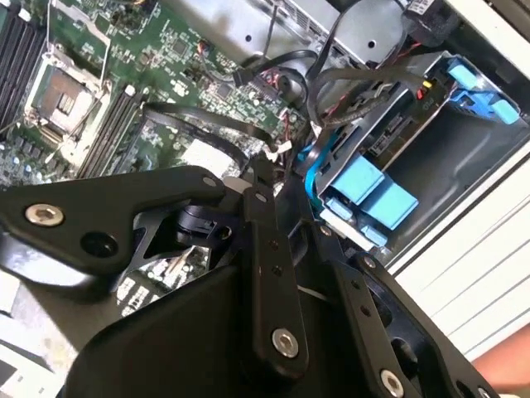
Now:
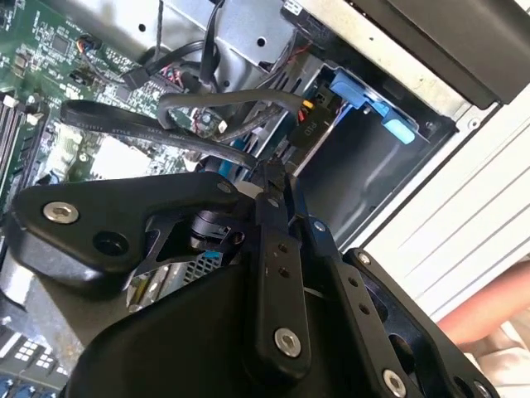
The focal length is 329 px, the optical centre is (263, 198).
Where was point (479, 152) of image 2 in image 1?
out of view
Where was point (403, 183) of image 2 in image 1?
[503, 160]
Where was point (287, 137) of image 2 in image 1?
[401, 114]
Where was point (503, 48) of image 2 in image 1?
out of view
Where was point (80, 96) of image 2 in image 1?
[186, 91]
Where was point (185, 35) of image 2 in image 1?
[285, 46]
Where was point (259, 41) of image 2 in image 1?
[370, 43]
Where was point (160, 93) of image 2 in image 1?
[256, 93]
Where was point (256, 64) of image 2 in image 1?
[363, 62]
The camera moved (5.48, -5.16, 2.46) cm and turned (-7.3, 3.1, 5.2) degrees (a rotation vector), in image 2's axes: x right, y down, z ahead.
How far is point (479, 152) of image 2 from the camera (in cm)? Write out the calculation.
In image 1: out of view, so can't triangulate
Depth by eye ~ 32.7 cm
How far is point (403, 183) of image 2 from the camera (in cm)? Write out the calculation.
In image 1: (503, 160)
Lens distortion: small
Without the rotation = (503, 160) rotated by (7.3, -3.1, -5.2) degrees = (476, 98)
Shift in y = 98 - 183 = -85 px
Pixels from centre = 98 - 198 = -100 px
Depth = (focal length * move down - pixels from centre * move ahead) / shift = (329 * (-5.16) - (-100) * 2.46) / (-85) = (-1697.64 - (-246)) / (-85) = -1451.64 / (-85) = 17.1 cm
